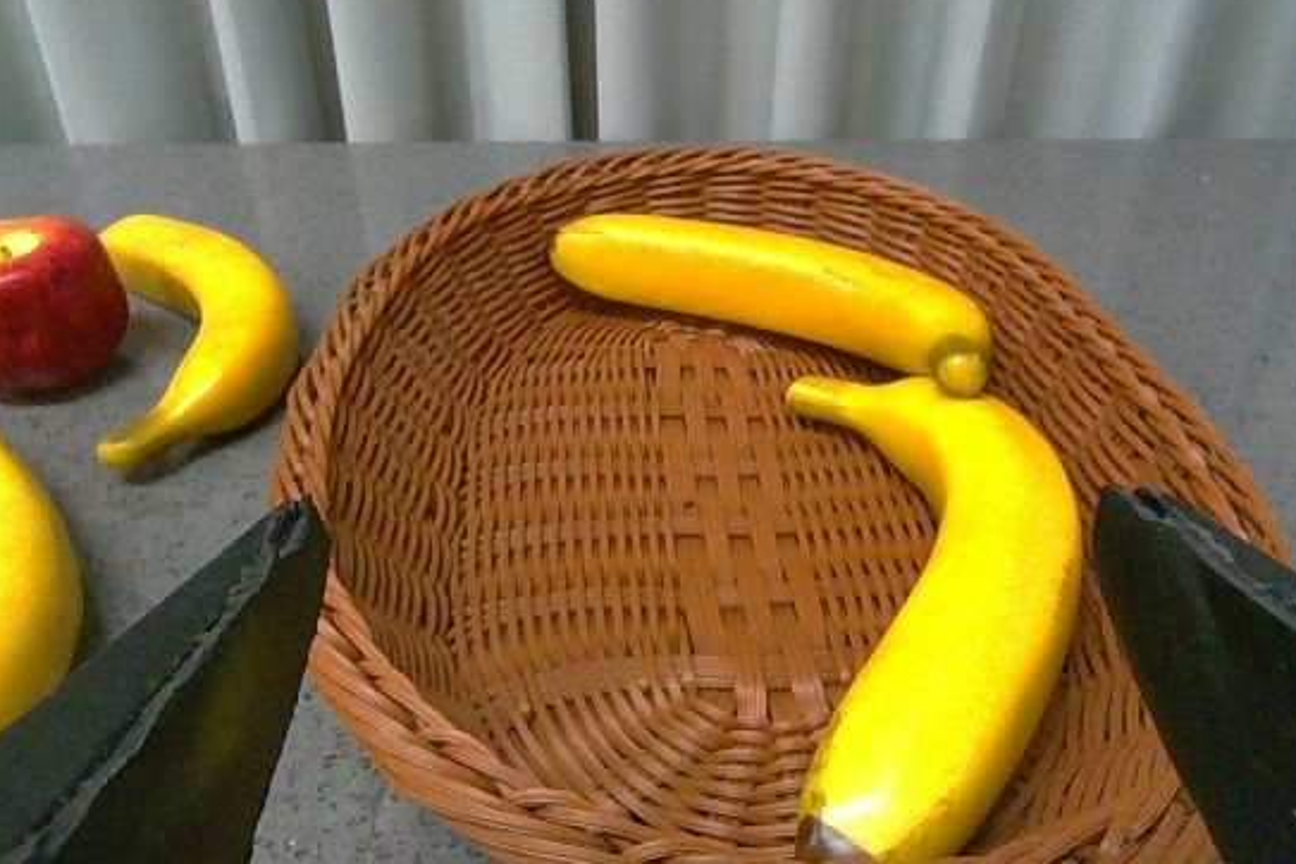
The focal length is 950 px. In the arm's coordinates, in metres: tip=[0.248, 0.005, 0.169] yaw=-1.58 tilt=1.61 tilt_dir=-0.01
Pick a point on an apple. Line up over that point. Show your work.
Apple: at (27, 309)
Where the gripper would land: below the image
Gap right in the image ≈ -0.233 m
Gap up in the image ≈ 0.239 m
Image right, in the arm's axes = (cos(yaw), sin(yaw)) = (cos(-1.58), sin(-1.58)) = (-0.009, -1.000)
Image up, in the arm's axes = (-sin(yaw), cos(yaw)) = (1.000, -0.009)
Move = gap right * image right + gap up * image up = -0.233 * (-0.009, -1.000) + 0.239 * (1.000, -0.009) = (0.241, 0.231) m
Goal = tip + move = (0.248, 0.005) + (0.241, 0.231) = (0.489, 0.236) m
Length of the move = sqrt(0.241^2 + 0.231^2) = 0.334 m
Already lined up (within 0.02 m)? 0.334 >= 0.02, so no
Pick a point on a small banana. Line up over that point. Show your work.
Small banana: at (867, 304)
Where the gripper would land: below the image
Gap right in the image ≈ 0.085 m
Gap up in the image ≈ 0.232 m
Image right, in the arm's axes = (cos(yaw), sin(yaw)) = (cos(-1.58), sin(-1.58)) = (-0.009, -1.000)
Image up, in the arm's axes = (-sin(yaw), cos(yaw)) = (1.000, -0.009)
Move = gap right * image right + gap up * image up = 0.085 * (-0.009, -1.000) + 0.232 * (1.000, -0.009) = (0.231, -0.087) m
Goal = tip + move = (0.248, 0.005) + (0.231, -0.087) = (0.479, -0.082) m
Length of the move = sqrt(0.231^2 + (-0.087)^2) = 0.247 m
Already lined up (within 0.02 m)? 0.247 >= 0.02, so no
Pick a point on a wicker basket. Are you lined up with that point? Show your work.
Wicker basket: at (616, 578)
Where the gripper would land: below the image
Gap right in the image ≈ -0.009 m
Gap up in the image ≈ 0.137 m
Image right, in the arm's axes = (cos(yaw), sin(yaw)) = (cos(-1.58), sin(-1.58)) = (-0.009, -1.000)
Image up, in the arm's axes = (-sin(yaw), cos(yaw)) = (1.000, -0.009)
Move = gap right * image right + gap up * image up = -0.009 * (-0.009, -1.000) + 0.137 * (1.000, -0.009) = (0.137, 0.008) m
Goal = tip + move = (0.248, 0.005) + (0.137, 0.008) = (0.385, 0.013) m
Length of the move = sqrt(0.137^2 + 0.008^2) = 0.137 m
Lined up (within 0.02 m)? 0.137 >= 0.02, so no
